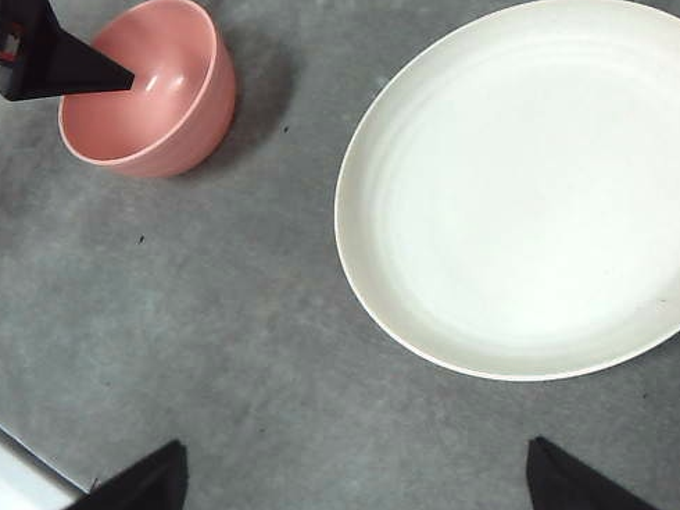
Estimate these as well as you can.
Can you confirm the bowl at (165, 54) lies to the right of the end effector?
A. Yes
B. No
B. No

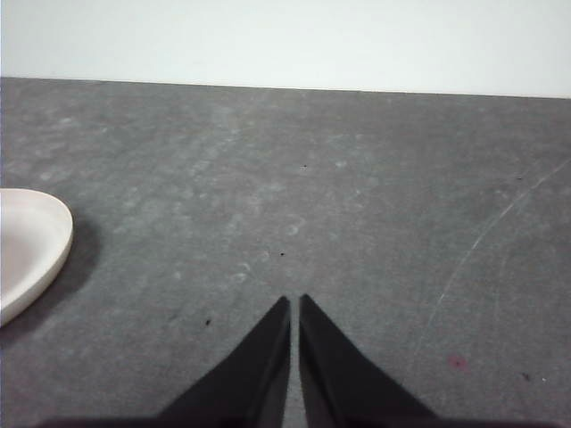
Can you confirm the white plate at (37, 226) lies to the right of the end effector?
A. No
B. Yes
A. No

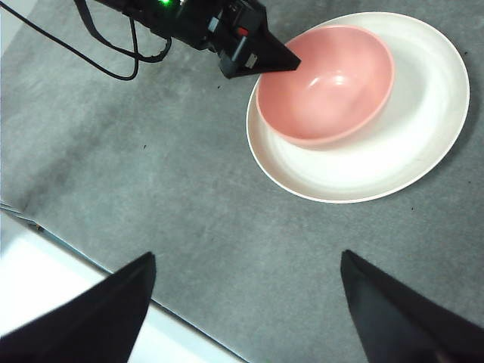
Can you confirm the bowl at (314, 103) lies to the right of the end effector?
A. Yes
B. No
A. Yes

